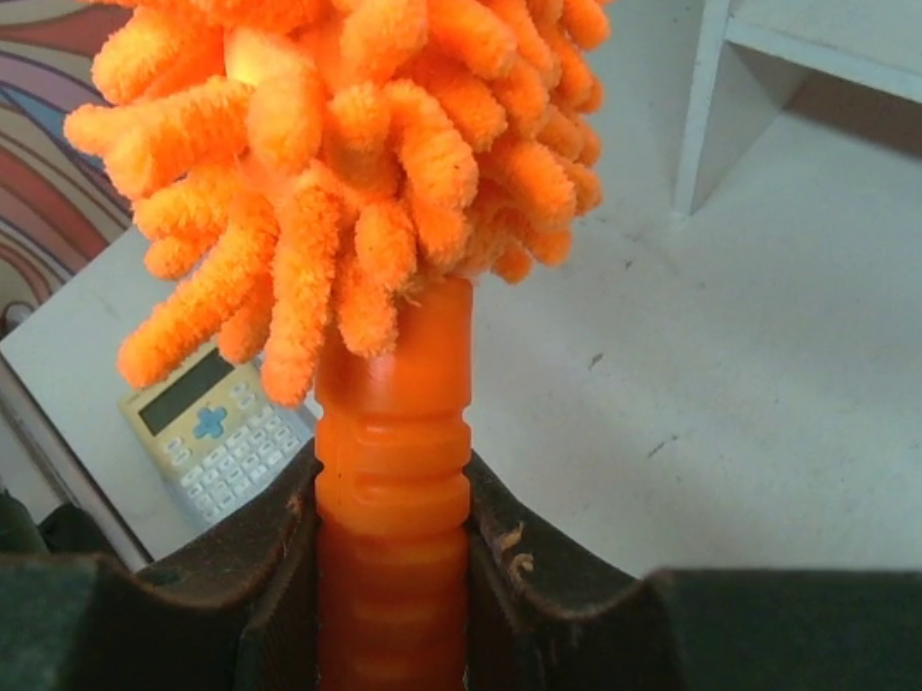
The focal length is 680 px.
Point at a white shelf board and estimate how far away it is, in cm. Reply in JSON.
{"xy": [871, 23], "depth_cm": 25.6}
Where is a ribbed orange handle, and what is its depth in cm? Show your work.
Location: (393, 440)
Edge pixels: (320, 530), (463, 531)
Apparent span = √((463 − 320)² + (531 − 530)²) = 143 px
True span ≈ 2.2 cm
Distance = focal length × true span / apparent span = 680 × 2.2 / 143 = 10.5 cm
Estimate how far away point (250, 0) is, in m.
0.08
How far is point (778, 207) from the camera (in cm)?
37.1
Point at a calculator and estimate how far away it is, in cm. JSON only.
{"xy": [221, 440], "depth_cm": 36.8}
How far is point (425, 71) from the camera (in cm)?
8.5
